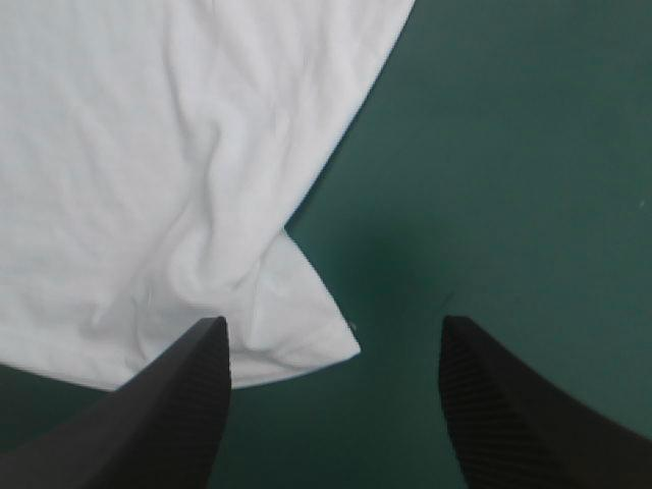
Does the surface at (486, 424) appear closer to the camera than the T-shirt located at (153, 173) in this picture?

yes

